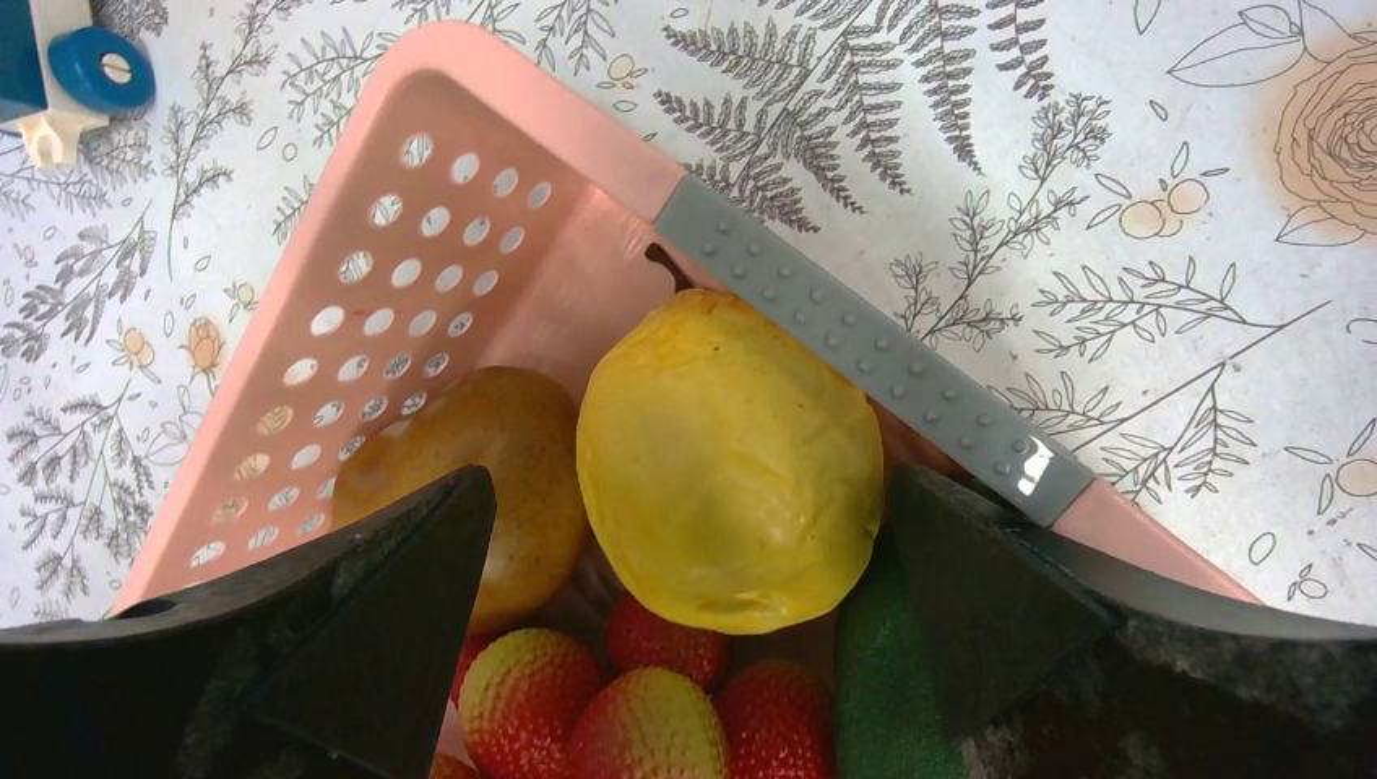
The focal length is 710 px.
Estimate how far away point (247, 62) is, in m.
0.245
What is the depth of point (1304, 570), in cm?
16.5
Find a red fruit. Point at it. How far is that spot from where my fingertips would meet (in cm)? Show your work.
Where the fingertips would meet: at (691, 484), depth ≈ 14.9 cm
Red fruit: at (651, 641), depth ≈ 18.3 cm
Ahead = object depth - fingertip depth = 18.3 - 14.9 = 3.4 cm
Right of the fingertips ≈ -1.1 cm
Down from the fingertips ≈ 4.6 cm
Distance = √(ahead² + right² + down²) = √(3.4² + (-1.1)² + 4.6²) = 5.8 cm
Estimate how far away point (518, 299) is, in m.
0.216
